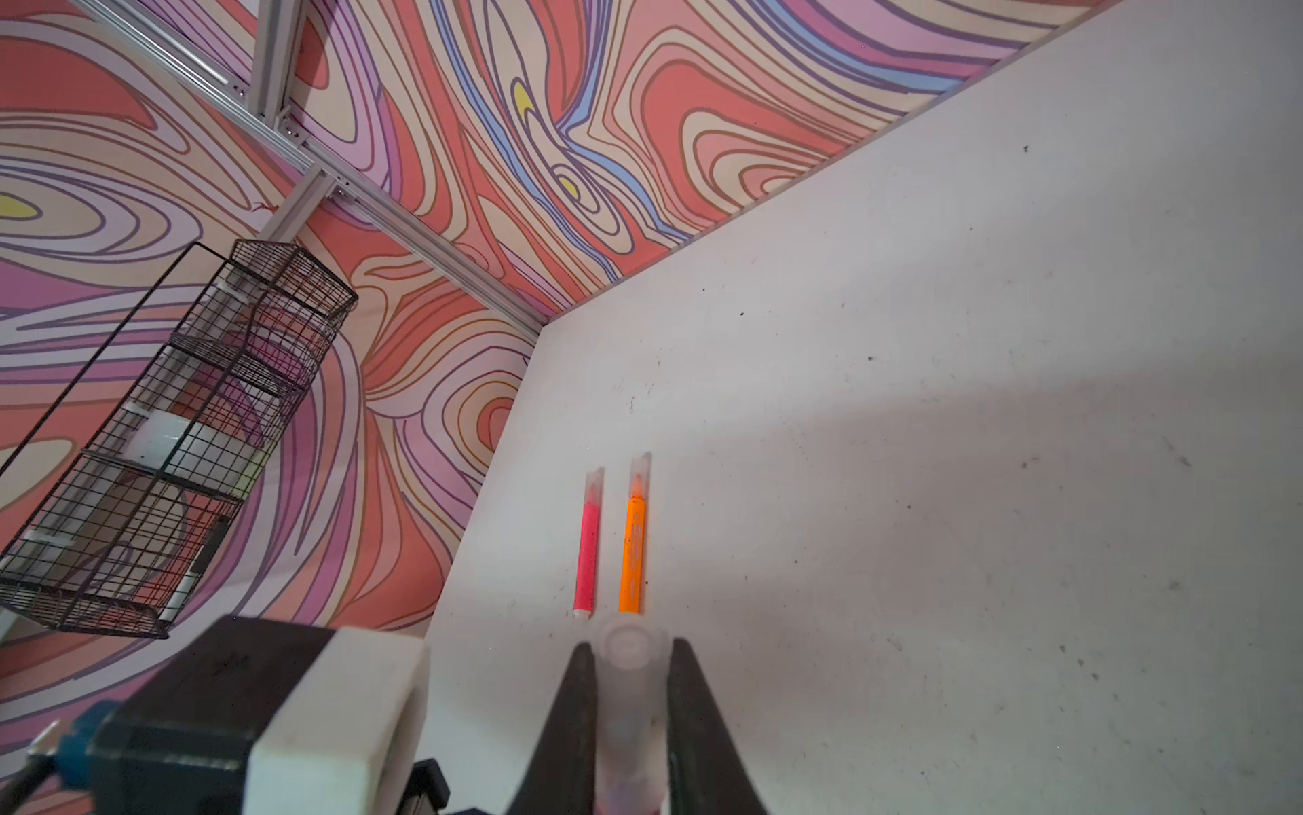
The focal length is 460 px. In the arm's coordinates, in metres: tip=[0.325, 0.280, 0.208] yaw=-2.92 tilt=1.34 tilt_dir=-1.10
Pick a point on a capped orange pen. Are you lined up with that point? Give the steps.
Capped orange pen: pixel (632, 543)
Going straight down, the gripper lands at: (942, 770)
Offset right in the image ≈ -0.166 m
Offset up in the image ≈ 0.157 m
Image right, in the arm's axes = (cos(yaw), sin(yaw)) = (cos(-2.92), sin(-2.92)) = (-0.976, -0.220)
Image up, in the arm's axes = (-sin(yaw), cos(yaw)) = (0.220, -0.976)
Move = offset right * image right + offset up * image up = -0.166 * (-0.976, -0.220) + 0.157 * (0.220, -0.976) = (0.197, -0.117) m
New position = tip + move = (0.325, 0.280) + (0.197, -0.117) = (0.522, 0.163) m
Distance to move = sqrt(0.197^2 + (-0.117)^2) = 0.229 m
Lined up (within 0.02 m)? 0.229 >= 0.02, so no
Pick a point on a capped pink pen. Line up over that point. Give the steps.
Capped pink pen: pixel (587, 543)
Going straight down, the gripper lands at: (942, 770)
Offset right in the image ≈ -0.224 m
Offset up in the image ≈ 0.179 m
Image right, in the arm's axes = (cos(yaw), sin(yaw)) = (cos(-2.92), sin(-2.92)) = (-0.976, -0.220)
Image up, in the arm's axes = (-sin(yaw), cos(yaw)) = (0.220, -0.976)
Move = offset right * image right + offset up * image up = -0.224 * (-0.976, -0.220) + 0.179 * (0.220, -0.976) = (0.258, -0.125) m
New position = tip + move = (0.325, 0.280) + (0.258, -0.125) = (0.583, 0.155) m
Distance to move = sqrt(0.258^2 + (-0.125)^2) = 0.287 m
Lined up to begin with (within 0.02 m)? 0.287 >= 0.02, so no
